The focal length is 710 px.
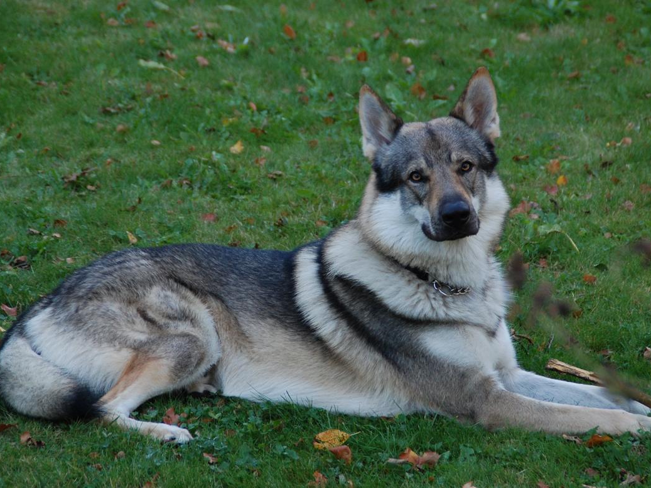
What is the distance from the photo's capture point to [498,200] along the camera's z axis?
4.74m

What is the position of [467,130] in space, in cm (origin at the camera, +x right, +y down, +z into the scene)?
(98, -78, 488)

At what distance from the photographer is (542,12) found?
1172 cm

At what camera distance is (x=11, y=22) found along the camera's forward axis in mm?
11311

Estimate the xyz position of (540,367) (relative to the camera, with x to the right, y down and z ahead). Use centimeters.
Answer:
(158, 90, 516)

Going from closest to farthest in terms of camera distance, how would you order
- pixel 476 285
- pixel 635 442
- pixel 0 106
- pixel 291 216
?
pixel 635 442 → pixel 476 285 → pixel 291 216 → pixel 0 106

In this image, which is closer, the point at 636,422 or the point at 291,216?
the point at 636,422

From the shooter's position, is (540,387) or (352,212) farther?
(352,212)

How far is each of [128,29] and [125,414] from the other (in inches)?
331

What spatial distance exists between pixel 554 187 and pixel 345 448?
15.4 feet

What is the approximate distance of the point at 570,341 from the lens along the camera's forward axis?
99.9 inches

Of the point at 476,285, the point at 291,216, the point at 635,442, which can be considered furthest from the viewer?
the point at 291,216

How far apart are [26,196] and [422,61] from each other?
608cm

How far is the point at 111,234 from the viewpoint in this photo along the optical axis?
7.12 metres

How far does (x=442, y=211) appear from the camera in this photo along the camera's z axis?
433cm

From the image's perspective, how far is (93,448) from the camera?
4.28m

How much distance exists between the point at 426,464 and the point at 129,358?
2.05m

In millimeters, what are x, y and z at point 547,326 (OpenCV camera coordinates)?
(897, 333, 2843)

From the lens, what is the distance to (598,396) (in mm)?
4658

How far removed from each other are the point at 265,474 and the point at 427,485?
3.02 feet

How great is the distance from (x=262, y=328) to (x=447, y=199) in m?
1.61

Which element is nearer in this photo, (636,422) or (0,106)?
(636,422)

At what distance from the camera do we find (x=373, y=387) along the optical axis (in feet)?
15.5
